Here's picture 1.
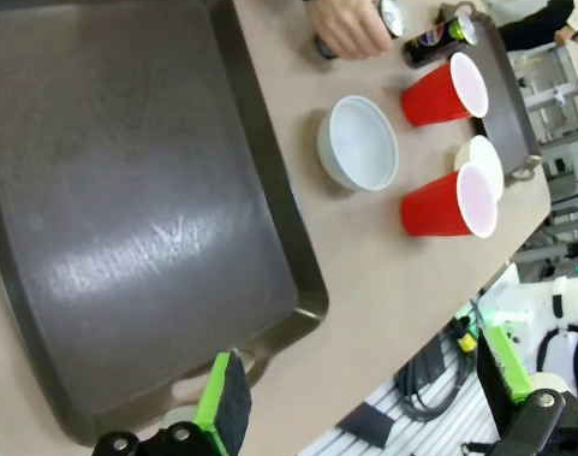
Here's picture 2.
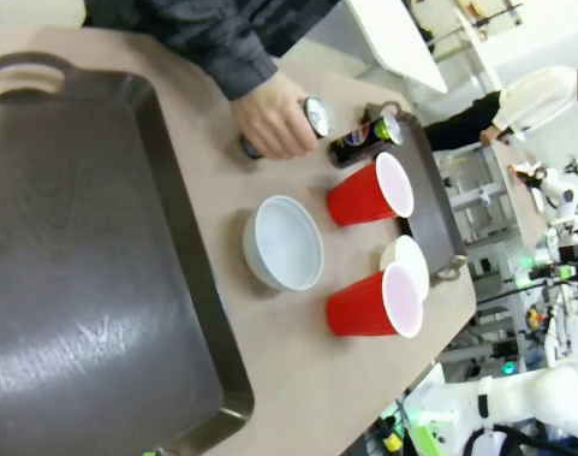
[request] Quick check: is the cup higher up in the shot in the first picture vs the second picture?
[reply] yes
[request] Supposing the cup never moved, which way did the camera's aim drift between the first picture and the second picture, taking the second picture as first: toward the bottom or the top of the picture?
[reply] the bottom
